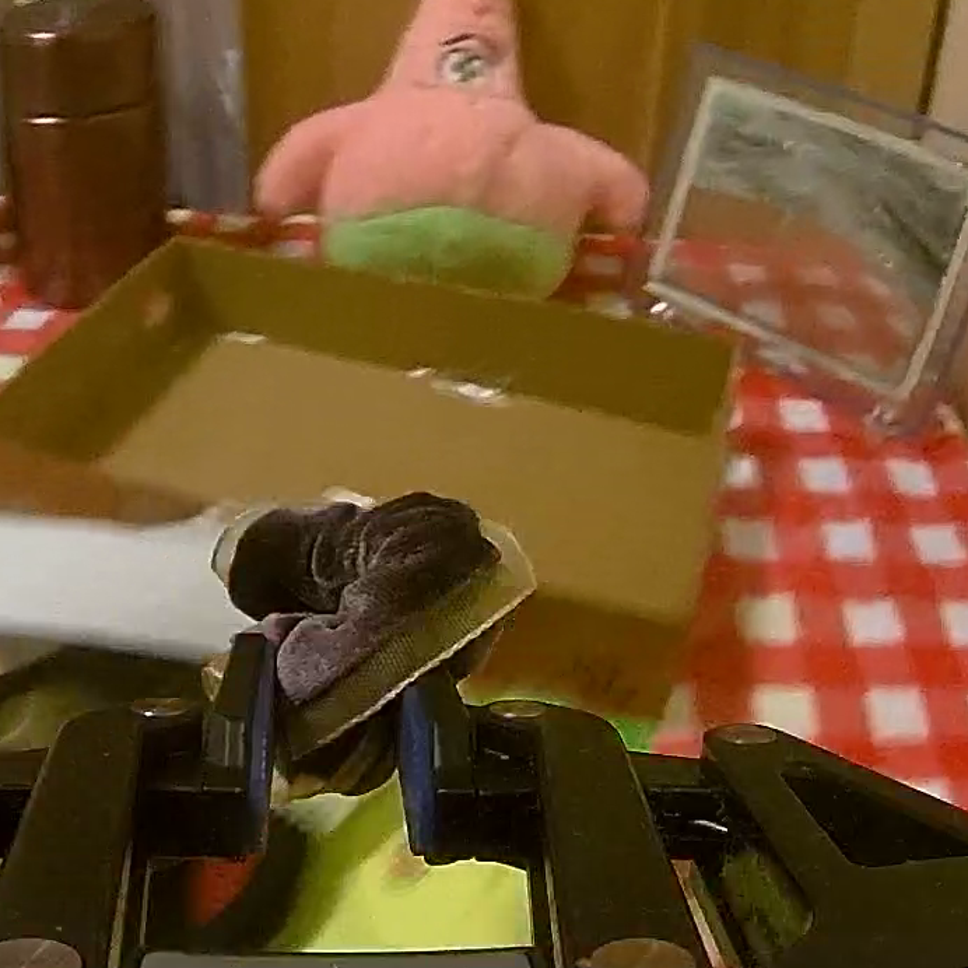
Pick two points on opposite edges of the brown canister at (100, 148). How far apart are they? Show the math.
Physical size ≈ 10.4 cm
Edges: (6, 156), (164, 144)
Apparent size = √((164 − 6)² + (156 − 144)²) = 158 px
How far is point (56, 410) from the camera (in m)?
0.538
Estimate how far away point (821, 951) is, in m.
0.055
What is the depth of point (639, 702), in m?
0.394
